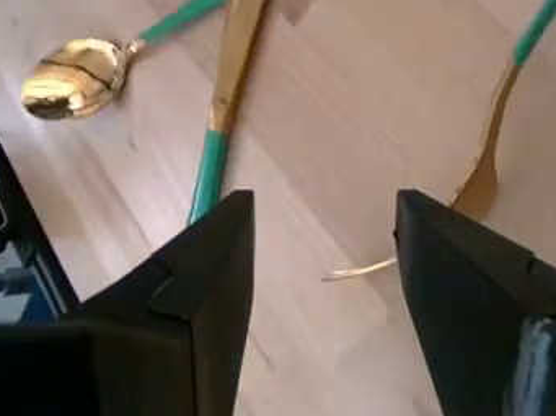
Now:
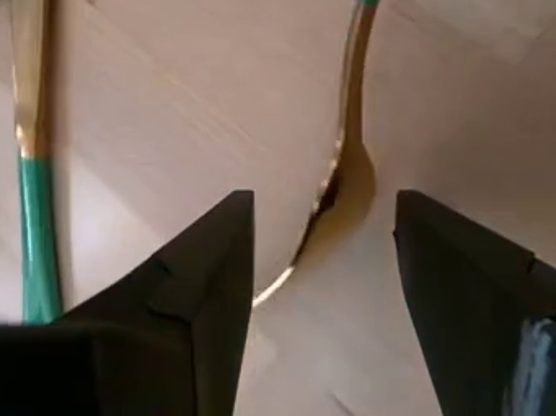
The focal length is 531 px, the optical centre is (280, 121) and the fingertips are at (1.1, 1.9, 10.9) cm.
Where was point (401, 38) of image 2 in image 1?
[539, 89]
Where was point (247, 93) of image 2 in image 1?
[407, 110]
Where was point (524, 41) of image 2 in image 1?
out of view
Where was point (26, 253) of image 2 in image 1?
[194, 201]
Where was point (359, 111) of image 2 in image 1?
[496, 136]
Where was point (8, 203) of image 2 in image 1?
[183, 162]
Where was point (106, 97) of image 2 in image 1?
[289, 94]
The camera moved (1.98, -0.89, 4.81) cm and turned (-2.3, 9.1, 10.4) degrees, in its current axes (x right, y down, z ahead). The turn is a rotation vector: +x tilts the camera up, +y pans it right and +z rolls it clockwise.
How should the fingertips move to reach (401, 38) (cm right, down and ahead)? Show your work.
Same point in image 1: (539, 89)
Lens distortion: small
Without the rotation = (539, 89) rotated by (2.3, -9.1, -10.4) degrees = (432, 34)
Parallax in x = 432 − 401 = 31 px
Pixels from centre = 432 − 280 = 152 px
Depth = (focal length × move right − pixels from centre × move ahead) / parallax = (531 × 1.98 − 152 × 4.81) / 31 = (1051.38 − 731.12) / 31 = 320.26 / 31 = 10.3 cm
Right of the camera = (x − centre x) × depth / focal length = (401 − 280) × 10.3 / 531 = 2.3 cm
Down from the camera = (y − centre y) × depth / focal length = (38 − 121) × 10.3 / 531 = -1.6 cm
Offset = (right, down, depth) − fingertips = (2.3, -1.6, 10.3) − (1.1, 1.9, 10.9) = (1.2, -3.5, -0.6) cm
Would closing now pinch that exact spot? no
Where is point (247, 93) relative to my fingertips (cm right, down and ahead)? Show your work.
Same point in image 1: (407, 110)
Lens distortion: small
Without the rotation = (407, 110) rotated by (2.3, -9.1, -10.4) degrees = (315, 75)
Parallax in x = 315 − 247 = 68 px
Pixels from centre = 315 − 280 = 35 px
Depth = (focal length × move right − pixels from centre × move ahead) / parallax = (531 × 1.98 − 35 × 4.81) / 68 = (1051.38 − 168.35) / 68 = 883.03 / 68 = 13.0 cm
Right of the camera = (x − centre x) × depth / focal length = (247 − 280) × 13.0 / 531 = -0.8 cm
Down from the camera = (y − centre y) × depth / focal length = (93 − 121) × 13.0 / 531 = -0.7 cm
Offset = (right, down, depth) − fingertips = (-0.8, -0.7, 13.0) − (1.1, 1.9, 10.9) = (-1.9, -2.6, 2.1) cm
Would closing now pinch that exact spot? no
